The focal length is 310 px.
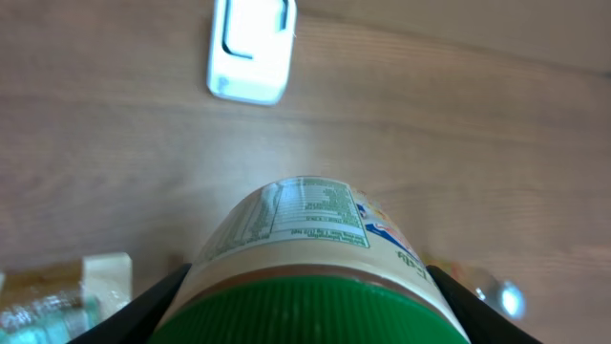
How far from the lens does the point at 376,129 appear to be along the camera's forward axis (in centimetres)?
48.3

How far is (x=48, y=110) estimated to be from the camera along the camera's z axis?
1.126 ft

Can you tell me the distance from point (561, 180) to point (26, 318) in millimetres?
855

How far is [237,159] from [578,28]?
796mm

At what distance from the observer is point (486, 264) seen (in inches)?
20.67

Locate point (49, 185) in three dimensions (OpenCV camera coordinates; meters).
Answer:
(-0.281, 0.014, 0.336)

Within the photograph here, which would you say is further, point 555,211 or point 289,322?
point 555,211

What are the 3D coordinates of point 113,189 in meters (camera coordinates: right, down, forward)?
(-0.223, 0.019, 0.355)

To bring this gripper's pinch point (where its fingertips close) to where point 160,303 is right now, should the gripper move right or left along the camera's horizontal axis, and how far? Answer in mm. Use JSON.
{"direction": "left", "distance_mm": 33}

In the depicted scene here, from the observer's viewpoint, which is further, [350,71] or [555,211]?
[555,211]

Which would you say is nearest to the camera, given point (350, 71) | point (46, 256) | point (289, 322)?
point (289, 322)

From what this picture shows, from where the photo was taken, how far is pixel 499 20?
59.6 cm

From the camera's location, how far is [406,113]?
0.506 m

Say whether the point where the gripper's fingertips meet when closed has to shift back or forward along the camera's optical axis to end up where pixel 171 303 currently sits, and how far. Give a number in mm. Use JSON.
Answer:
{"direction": "back", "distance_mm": 23}

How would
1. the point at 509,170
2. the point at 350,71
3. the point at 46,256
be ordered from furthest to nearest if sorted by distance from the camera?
the point at 509,170 → the point at 350,71 → the point at 46,256

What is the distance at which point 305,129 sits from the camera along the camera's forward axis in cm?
44.3

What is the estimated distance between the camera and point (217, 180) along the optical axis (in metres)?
0.395

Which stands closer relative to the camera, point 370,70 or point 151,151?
point 151,151

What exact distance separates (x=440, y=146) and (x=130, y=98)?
1.527 ft

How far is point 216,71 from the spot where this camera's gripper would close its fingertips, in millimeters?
310

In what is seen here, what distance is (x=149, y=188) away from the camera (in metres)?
0.368

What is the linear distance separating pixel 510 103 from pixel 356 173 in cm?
36.7

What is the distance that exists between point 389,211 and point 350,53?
0.831 feet

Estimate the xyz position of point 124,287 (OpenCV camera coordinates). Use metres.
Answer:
(-0.205, 0.129, 0.347)

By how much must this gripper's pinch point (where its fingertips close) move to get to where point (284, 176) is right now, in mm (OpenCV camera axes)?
(-28, -29, 330)

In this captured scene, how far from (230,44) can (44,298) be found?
0.329 m

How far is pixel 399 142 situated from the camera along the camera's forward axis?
1.623ft
